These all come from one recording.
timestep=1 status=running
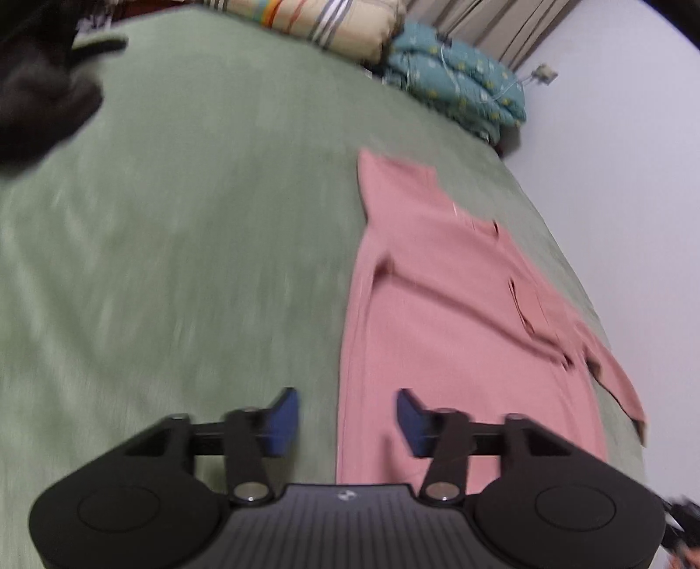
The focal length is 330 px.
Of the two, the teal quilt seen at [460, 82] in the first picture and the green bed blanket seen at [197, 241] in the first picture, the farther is the teal quilt.
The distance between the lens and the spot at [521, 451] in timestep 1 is 2.8 inches.
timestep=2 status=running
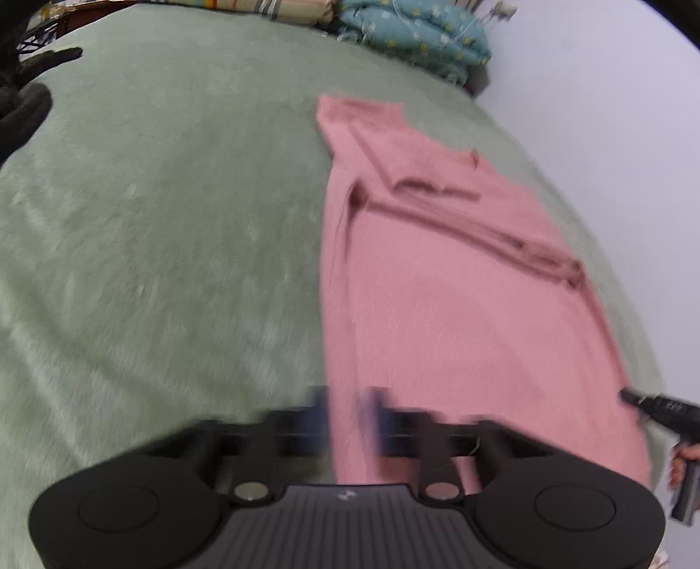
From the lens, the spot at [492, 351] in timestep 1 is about 11.7 inches away.
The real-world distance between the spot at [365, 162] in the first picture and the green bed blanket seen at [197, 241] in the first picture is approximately 9.8 inches.
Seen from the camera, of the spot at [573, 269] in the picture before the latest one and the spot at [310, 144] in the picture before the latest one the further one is the spot at [573, 269] in the picture before the latest one.
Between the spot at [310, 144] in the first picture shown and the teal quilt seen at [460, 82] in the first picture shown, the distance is 39.3 inches.
